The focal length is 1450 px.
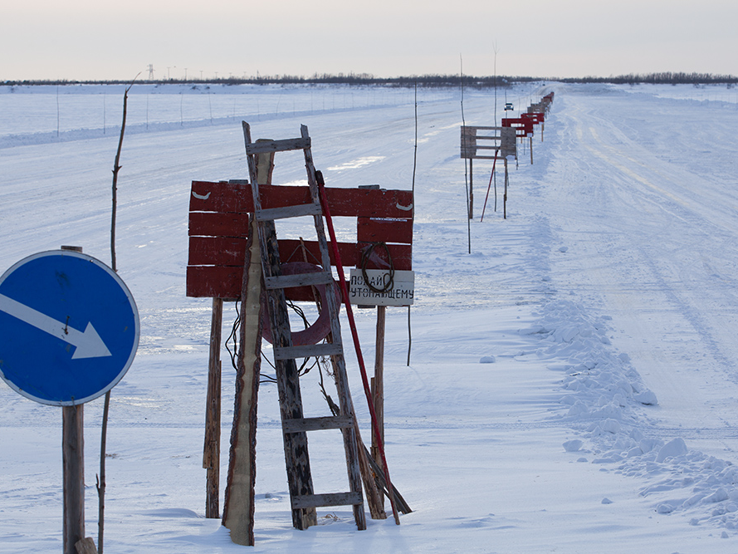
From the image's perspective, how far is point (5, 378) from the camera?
4784mm

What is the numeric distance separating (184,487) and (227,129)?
60175 mm

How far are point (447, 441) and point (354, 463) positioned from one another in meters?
2.96

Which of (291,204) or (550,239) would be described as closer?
(291,204)

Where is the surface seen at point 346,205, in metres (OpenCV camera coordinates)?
(-0.13, -0.42, 8.56)

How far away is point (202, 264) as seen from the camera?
830 centimetres

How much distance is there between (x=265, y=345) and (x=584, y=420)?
2.93 meters

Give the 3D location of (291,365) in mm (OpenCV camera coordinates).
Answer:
(-425, 485, 7998)

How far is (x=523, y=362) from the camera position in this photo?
45.4ft

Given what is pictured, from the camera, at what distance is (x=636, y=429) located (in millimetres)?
10626

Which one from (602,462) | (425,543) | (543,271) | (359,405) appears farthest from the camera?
(543,271)

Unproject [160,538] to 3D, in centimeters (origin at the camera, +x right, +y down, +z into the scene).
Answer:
(-101, 127, 707)

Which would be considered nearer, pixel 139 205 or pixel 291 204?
pixel 291 204

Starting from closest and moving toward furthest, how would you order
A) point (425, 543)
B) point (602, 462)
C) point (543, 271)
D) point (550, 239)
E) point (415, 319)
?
point (425, 543) → point (602, 462) → point (415, 319) → point (543, 271) → point (550, 239)

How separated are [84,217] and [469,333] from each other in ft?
44.5

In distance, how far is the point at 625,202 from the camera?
33.7 m

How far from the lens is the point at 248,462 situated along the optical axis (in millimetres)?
7613

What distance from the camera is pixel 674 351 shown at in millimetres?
14387

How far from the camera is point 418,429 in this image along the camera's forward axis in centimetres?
1134

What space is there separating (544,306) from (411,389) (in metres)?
4.87

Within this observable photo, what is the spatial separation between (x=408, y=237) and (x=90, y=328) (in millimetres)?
3980

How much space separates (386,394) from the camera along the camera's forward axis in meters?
12.7

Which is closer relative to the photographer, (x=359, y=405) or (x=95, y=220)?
(x=359, y=405)
